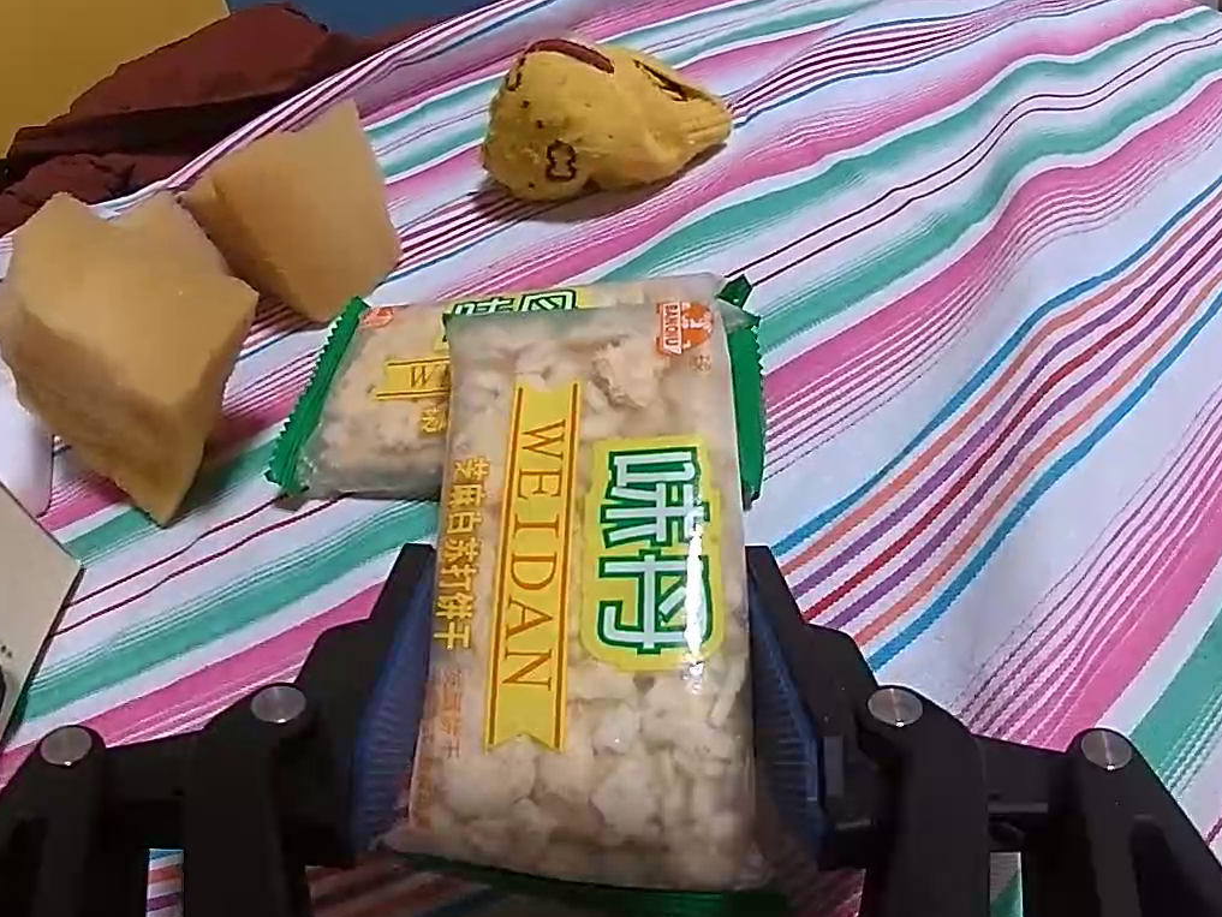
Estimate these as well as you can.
Q1. need width of the snack bag at pixel (589, 701)
Measure in millimetres. Reply in plain English.
A1. For the snack bag at pixel (589, 701), the width is 46 mm.

Q2. How far do you reckon the snack bag at pixel (589, 701) is from the striped cloth at pixel (1143, 337) in millimetres? Reply in plain English.
A2. The distance of the snack bag at pixel (589, 701) from the striped cloth at pixel (1143, 337) is about 158 mm.

Q3. Range to the snack bag at pixel (589, 701) in millimetres? Reply in plain English.
A3. The snack bag at pixel (589, 701) lies at roughly 94 mm from the camera.

